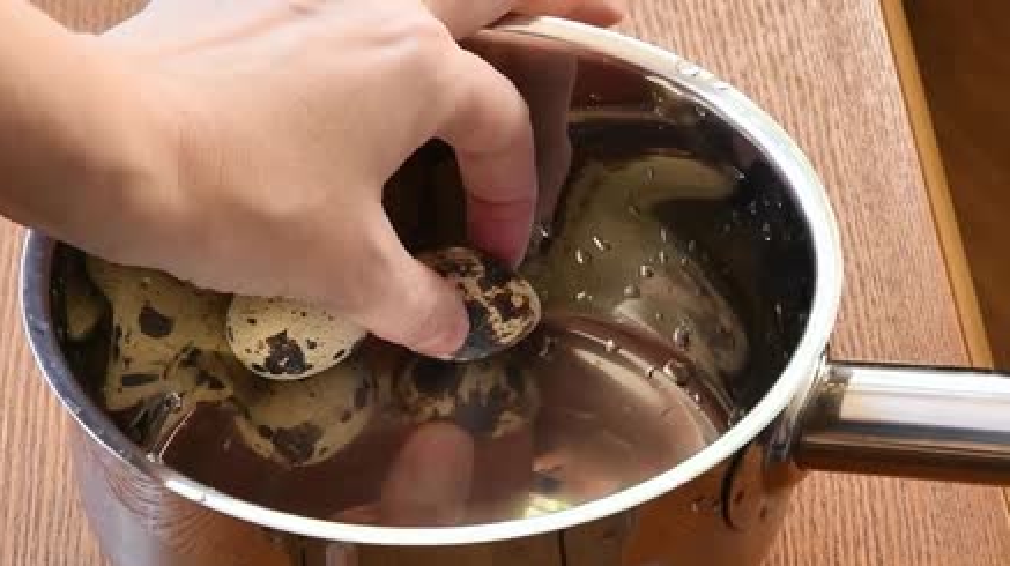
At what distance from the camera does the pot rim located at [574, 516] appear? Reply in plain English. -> Close to 49.4 cm.
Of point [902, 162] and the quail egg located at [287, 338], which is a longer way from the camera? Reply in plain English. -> Probably point [902, 162].
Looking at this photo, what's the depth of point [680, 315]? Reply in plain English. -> Around 64.8 cm.
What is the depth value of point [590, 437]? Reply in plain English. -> Maybe 63.0 cm.
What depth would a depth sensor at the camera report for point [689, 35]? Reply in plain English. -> 71.8 cm or so.
